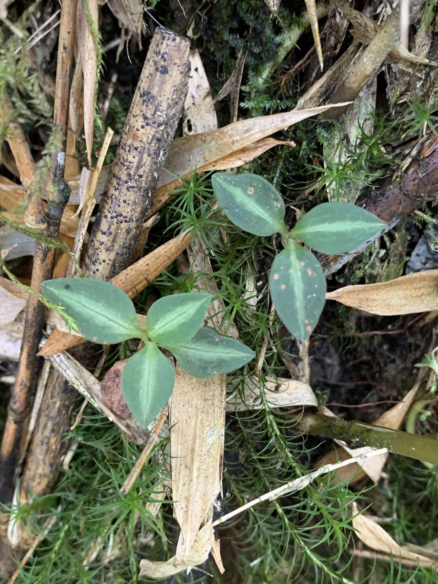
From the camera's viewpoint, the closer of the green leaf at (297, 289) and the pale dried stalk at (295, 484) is the green leaf.
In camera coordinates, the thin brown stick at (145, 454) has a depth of 0.176 m.
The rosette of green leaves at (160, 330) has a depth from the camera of 0.159 m.
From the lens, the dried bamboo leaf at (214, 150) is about 0.180 m away.
